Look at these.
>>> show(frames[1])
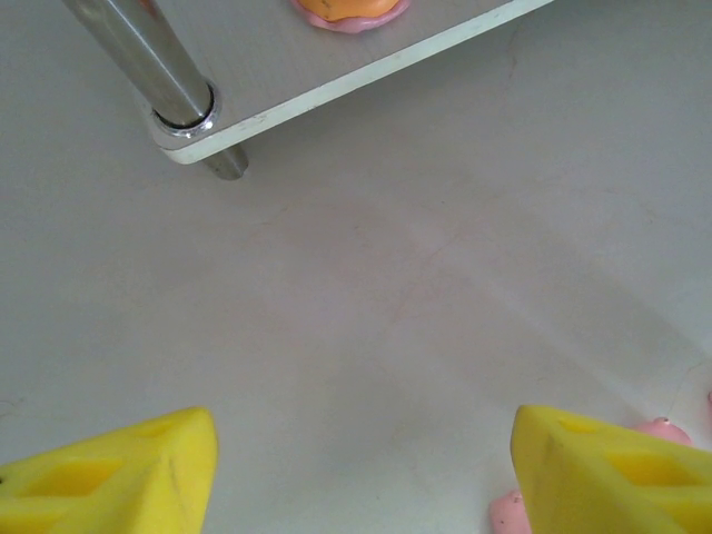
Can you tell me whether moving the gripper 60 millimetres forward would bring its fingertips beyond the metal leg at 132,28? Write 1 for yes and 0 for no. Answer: 0
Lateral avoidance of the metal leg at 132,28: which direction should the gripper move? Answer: right
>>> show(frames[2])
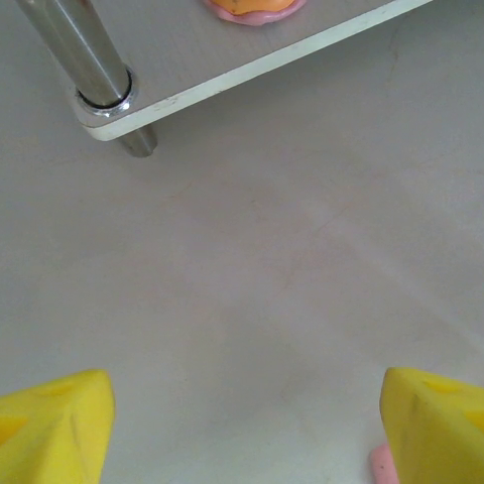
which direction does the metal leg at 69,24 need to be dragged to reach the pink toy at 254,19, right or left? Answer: right
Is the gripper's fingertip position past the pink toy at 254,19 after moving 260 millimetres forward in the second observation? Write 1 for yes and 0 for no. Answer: 1
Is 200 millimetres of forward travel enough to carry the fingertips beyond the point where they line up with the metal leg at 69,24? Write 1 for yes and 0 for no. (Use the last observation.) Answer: 1
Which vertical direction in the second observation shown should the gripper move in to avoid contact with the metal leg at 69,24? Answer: down
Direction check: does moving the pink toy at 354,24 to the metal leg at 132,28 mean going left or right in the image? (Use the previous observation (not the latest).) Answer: left
